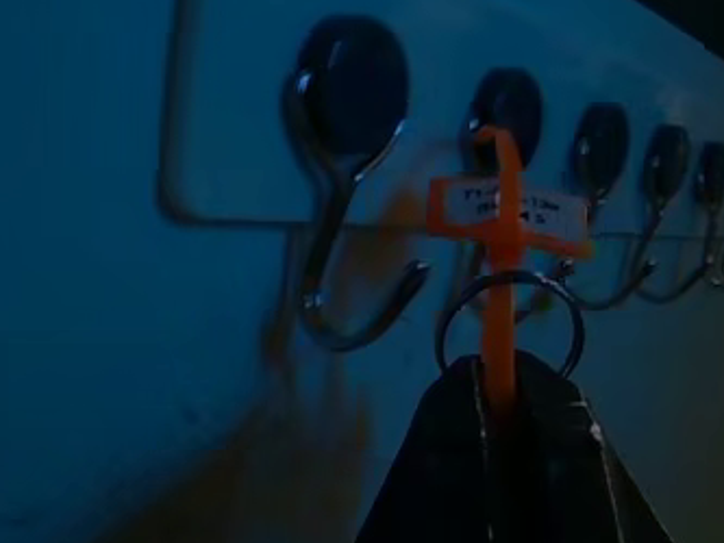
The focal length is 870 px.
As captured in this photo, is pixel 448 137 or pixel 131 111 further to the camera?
pixel 448 137

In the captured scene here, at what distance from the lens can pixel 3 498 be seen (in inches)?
3.50

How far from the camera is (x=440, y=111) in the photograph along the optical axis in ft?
0.415

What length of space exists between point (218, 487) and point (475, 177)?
61 mm

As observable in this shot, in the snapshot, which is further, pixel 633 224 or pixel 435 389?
pixel 633 224

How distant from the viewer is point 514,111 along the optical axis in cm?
14.2

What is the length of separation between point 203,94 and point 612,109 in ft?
0.350

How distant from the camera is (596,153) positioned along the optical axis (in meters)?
0.172

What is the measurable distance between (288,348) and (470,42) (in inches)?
2.10

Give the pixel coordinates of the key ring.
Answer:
(512, 322)

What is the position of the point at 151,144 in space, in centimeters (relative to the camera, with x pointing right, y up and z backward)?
(-2.2, 1.3, -9.3)

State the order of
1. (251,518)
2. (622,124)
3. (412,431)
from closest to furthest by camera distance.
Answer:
(412,431), (251,518), (622,124)

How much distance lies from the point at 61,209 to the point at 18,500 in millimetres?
30

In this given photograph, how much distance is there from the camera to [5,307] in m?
0.085

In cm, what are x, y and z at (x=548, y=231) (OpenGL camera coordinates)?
(2.5, 0.5, -11.3)

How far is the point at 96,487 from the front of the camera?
97mm

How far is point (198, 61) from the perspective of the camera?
94mm

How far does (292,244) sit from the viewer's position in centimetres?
11.1
